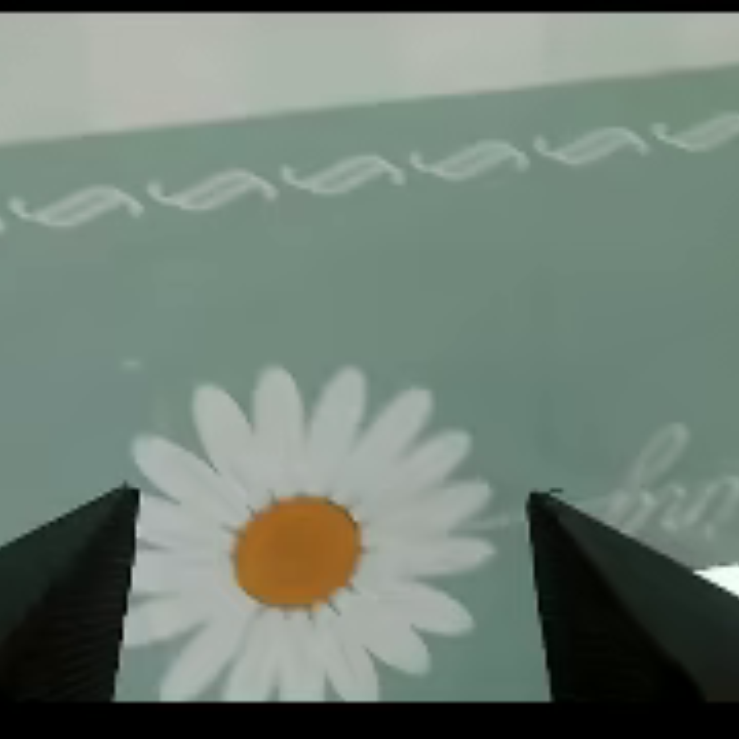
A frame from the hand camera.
From the lens, the spot at pixel (539, 223) is about 282 mm away.
The distance from the camera to the spot at pixel (248, 55) is 252 mm.
Measured from the camera, the spot at pixel (646, 281) is 294 mm away.
